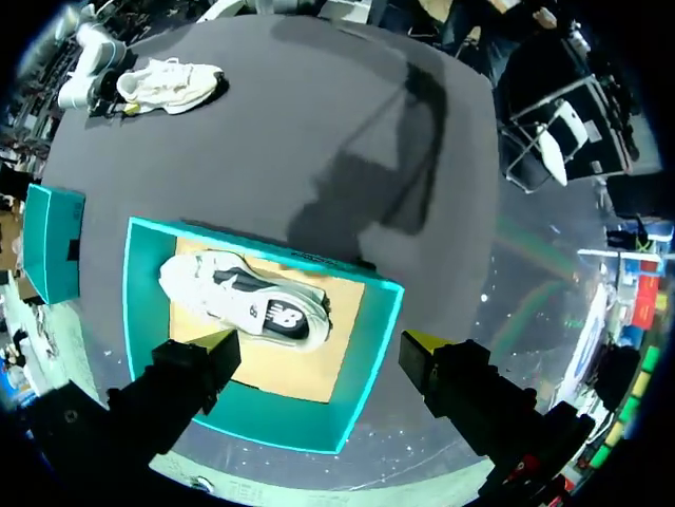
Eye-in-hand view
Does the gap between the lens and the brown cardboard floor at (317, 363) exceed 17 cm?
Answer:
yes
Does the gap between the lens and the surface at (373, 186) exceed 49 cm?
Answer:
no
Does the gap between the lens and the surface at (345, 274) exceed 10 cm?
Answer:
yes
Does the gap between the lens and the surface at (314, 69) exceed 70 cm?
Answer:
no
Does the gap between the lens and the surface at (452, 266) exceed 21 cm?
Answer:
yes
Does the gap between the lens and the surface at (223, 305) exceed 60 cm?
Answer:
no
